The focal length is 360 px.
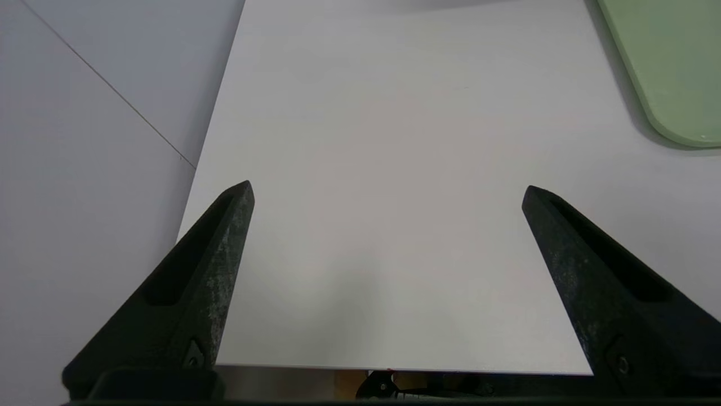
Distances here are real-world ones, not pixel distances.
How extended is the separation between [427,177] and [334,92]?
14.4 centimetres

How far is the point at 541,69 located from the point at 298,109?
0.247 metres

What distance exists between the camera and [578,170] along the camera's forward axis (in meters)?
0.299

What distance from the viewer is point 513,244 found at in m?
0.280

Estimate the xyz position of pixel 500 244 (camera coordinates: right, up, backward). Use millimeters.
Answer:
(109, -30, -282)

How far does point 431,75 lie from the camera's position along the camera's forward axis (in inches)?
14.74

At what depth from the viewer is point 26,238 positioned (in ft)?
0.729

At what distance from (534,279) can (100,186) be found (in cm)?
33.3

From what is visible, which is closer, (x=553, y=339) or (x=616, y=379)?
(x=616, y=379)

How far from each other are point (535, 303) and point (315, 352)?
16.3 centimetres

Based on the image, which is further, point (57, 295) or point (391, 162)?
point (391, 162)

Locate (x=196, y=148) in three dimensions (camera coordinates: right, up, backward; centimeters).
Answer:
(-17.6, 6.1, -39.1)

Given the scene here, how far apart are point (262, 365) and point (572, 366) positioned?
0.705ft

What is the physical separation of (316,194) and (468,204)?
133mm

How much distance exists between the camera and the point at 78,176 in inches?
10.10

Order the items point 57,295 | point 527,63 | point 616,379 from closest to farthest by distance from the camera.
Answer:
point 616,379 → point 57,295 → point 527,63

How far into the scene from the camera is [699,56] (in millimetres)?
327

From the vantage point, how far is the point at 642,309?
0.236 ft

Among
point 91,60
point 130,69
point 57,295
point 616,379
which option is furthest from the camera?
point 130,69

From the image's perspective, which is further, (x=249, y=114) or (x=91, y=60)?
(x=249, y=114)

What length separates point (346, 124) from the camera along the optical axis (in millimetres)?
362

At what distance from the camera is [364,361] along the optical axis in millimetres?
260

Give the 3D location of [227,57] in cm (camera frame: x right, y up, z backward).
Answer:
(-16.9, 18.9, -46.2)
